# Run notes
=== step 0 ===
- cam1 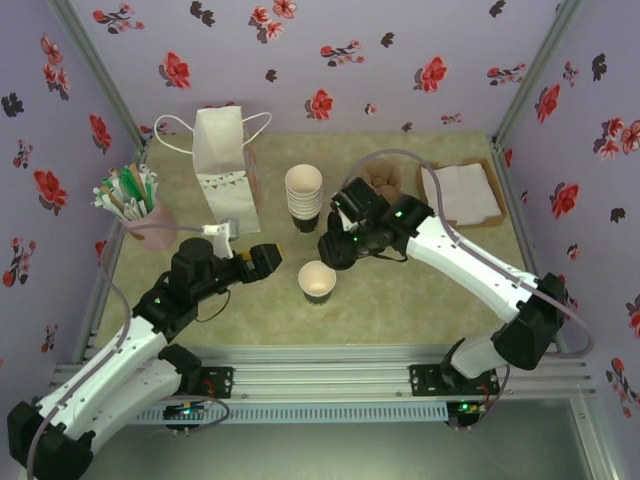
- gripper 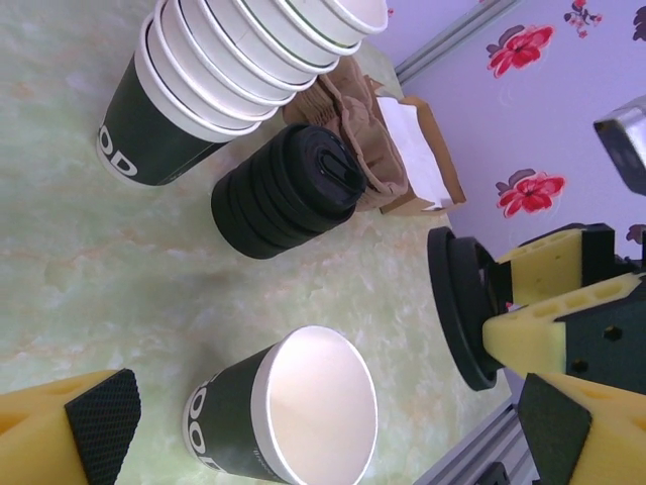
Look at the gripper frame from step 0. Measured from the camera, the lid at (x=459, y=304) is 18.5 cm away.
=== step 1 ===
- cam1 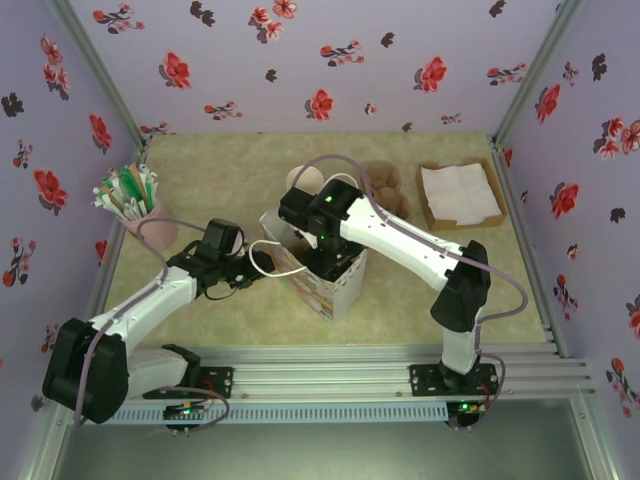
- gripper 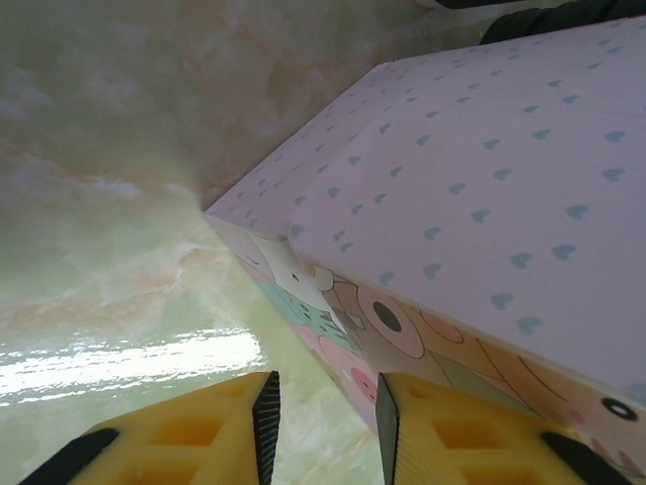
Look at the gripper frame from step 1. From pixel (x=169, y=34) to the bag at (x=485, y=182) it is 11.2 cm.
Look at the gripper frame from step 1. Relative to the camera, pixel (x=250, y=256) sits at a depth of 14.1 cm.
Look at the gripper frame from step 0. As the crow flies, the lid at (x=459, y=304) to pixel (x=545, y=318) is 3.7 cm.
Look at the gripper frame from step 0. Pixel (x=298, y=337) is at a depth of 23.3 cm.
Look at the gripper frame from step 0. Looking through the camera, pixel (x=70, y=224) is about 26.2 cm away.
